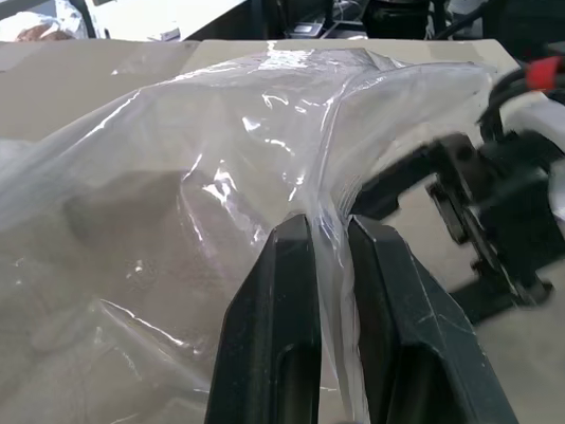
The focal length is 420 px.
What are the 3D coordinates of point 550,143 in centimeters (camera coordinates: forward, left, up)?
(12.9, -8.6, 2.2)

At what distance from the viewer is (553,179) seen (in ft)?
0.420

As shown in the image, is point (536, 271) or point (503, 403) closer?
point (503, 403)

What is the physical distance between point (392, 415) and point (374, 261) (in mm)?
25

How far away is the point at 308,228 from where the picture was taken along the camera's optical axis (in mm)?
83

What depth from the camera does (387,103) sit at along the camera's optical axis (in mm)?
134

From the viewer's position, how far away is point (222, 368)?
0.199 feet

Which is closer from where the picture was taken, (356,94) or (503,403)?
(503,403)

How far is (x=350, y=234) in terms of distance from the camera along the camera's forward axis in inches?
3.41

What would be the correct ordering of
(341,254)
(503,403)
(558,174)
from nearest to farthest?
(503,403) < (341,254) < (558,174)

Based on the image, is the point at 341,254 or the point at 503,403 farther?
the point at 341,254

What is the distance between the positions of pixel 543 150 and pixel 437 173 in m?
0.034

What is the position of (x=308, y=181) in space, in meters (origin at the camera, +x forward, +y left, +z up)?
(0.112, -0.007, 0.008)

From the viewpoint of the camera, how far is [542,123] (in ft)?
0.434

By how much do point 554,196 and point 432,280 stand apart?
0.083 meters

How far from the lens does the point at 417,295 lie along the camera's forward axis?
0.220ft

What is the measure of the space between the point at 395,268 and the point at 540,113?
0.329 ft

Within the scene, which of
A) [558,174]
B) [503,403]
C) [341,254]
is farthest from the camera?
[558,174]

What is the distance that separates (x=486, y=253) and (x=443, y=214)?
0.022 metres

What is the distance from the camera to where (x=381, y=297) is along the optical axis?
6.6cm

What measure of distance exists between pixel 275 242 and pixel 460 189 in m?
0.092

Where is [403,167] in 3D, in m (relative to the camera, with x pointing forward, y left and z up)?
(0.147, -0.043, 0.016)

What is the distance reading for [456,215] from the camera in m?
0.154
